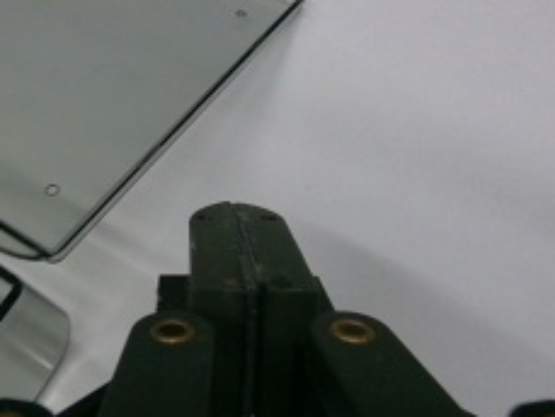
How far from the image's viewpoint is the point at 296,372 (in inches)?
3.09

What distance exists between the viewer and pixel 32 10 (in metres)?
0.175

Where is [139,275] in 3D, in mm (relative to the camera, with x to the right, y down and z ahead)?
(-38, 18, 140)

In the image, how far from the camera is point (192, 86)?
0.164 meters

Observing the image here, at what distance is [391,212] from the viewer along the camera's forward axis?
15.1 cm

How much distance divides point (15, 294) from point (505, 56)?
0.523 feet

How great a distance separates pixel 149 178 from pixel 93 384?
59mm

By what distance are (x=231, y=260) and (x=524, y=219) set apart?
98mm

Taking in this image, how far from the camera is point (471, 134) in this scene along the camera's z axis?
0.161 meters

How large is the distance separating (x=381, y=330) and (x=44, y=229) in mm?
106

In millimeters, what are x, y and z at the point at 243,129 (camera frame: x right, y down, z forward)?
(-11, -24, 159)

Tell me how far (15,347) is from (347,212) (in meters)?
0.097

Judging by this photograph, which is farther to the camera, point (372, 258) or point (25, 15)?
point (25, 15)

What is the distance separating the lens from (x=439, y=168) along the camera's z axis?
0.156 metres

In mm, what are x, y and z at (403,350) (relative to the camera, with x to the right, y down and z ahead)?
(15, 18, 69)

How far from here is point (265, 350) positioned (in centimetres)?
7.7

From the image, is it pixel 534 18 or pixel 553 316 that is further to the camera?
pixel 534 18

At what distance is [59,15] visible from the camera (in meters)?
0.174

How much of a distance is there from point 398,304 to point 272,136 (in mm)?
58

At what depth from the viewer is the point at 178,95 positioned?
0.534ft
